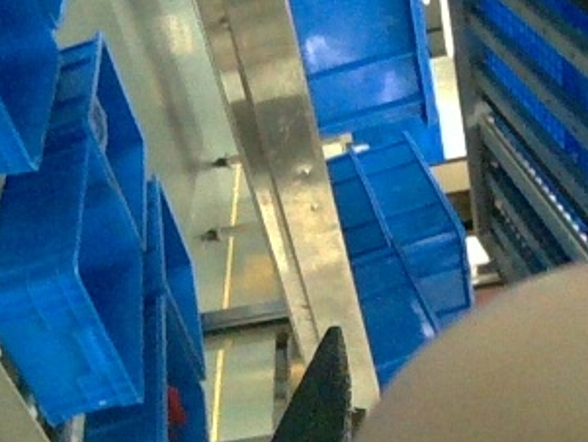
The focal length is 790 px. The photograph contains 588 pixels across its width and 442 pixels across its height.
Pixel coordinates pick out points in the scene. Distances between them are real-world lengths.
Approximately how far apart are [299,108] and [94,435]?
0.928 metres

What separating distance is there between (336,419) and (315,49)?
846 millimetres

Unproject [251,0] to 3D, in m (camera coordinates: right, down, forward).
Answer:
(-0.047, -0.241, 0.840)

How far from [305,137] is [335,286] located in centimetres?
25.7

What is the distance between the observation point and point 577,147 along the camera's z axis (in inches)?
60.67

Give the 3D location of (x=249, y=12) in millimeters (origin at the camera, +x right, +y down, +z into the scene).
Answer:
(-50, -230, 849)

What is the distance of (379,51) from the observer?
91.2cm

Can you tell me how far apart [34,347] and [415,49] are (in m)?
0.800

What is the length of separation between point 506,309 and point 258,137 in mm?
890

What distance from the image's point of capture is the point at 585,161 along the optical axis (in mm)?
1507

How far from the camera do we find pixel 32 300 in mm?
1234

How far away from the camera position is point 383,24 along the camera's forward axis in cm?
89.0

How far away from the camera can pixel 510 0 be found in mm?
1588

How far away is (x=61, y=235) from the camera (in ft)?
4.182

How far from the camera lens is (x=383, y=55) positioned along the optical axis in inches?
36.08

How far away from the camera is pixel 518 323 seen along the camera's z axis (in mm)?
78

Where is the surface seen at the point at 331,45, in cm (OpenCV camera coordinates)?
(4.3, -20.7, 90.6)
